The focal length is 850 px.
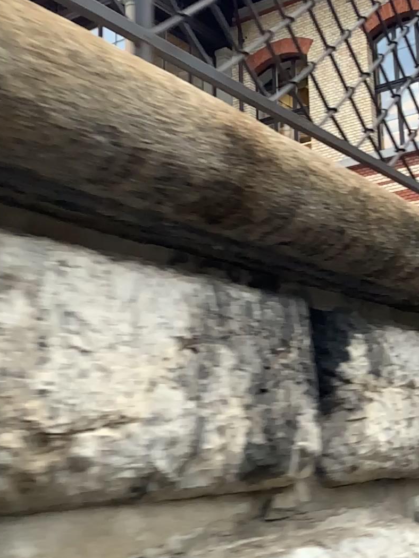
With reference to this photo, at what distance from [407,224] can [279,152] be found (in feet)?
1.60

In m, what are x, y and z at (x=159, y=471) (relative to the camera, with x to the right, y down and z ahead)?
(-0.07, 0.26, 1.20)

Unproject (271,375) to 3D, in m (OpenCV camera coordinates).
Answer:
(0.10, 0.16, 1.43)

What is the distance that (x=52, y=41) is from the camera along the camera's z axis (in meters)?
0.94

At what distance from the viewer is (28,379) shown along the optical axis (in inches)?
40.1

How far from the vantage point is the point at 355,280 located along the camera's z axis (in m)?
1.73

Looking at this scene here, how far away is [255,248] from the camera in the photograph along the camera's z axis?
4.81ft

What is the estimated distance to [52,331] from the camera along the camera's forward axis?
3.47ft

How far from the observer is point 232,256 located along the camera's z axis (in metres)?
1.49

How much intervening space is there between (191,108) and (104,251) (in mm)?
254

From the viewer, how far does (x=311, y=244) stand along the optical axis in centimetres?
149

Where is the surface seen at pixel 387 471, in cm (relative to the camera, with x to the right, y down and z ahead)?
(36, 39, 174)

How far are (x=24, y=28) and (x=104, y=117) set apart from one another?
0.15m

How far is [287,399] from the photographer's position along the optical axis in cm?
146

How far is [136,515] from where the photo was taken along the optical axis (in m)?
1.22
